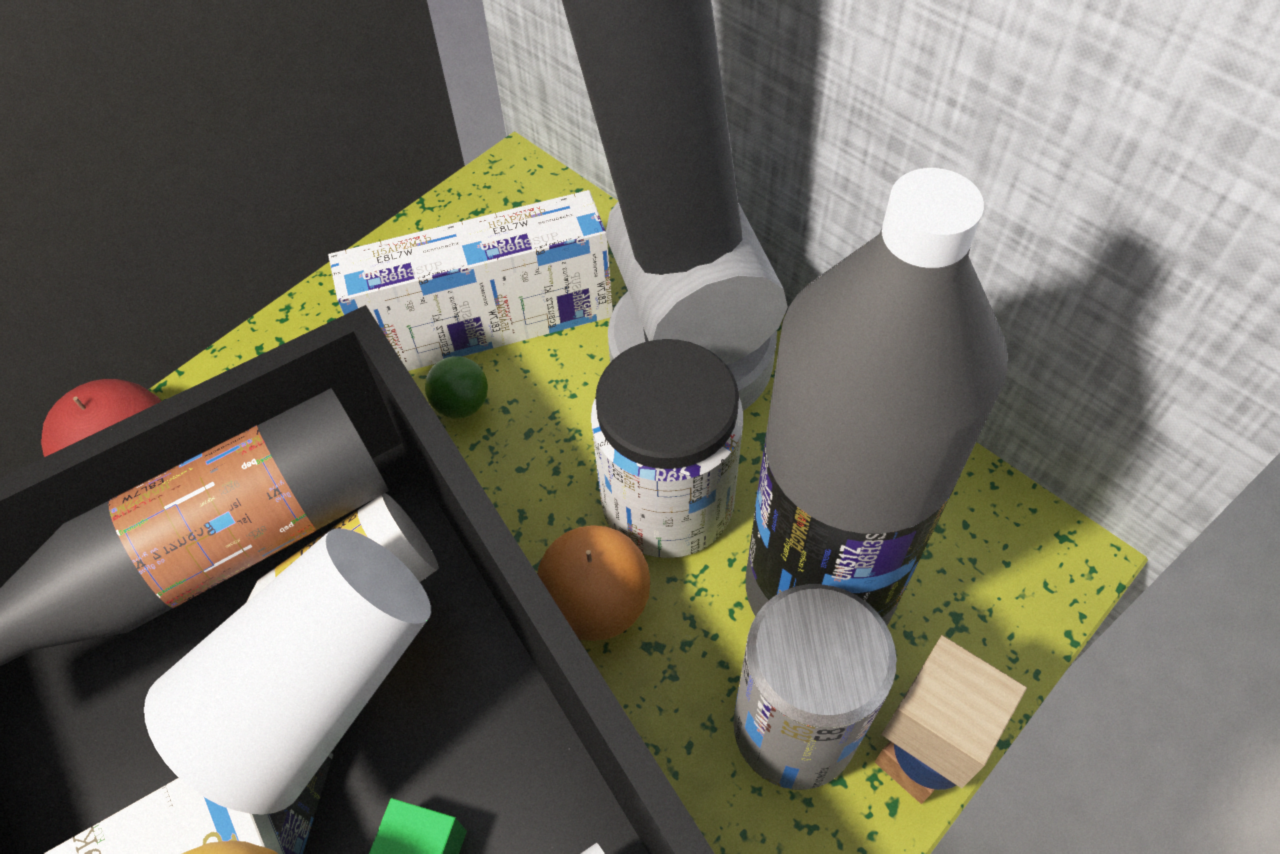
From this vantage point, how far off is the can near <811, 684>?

442 mm

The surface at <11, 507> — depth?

511 mm

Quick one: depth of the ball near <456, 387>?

636 mm

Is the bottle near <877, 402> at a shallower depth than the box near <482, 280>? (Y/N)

Y

